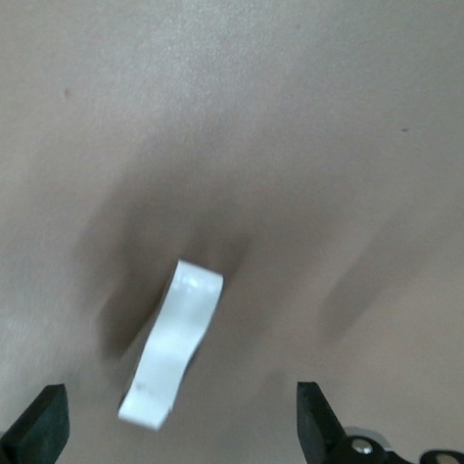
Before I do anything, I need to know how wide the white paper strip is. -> 1.7 centimetres
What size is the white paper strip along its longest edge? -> 6.5 centimetres
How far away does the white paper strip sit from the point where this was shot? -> 14.2 centimetres
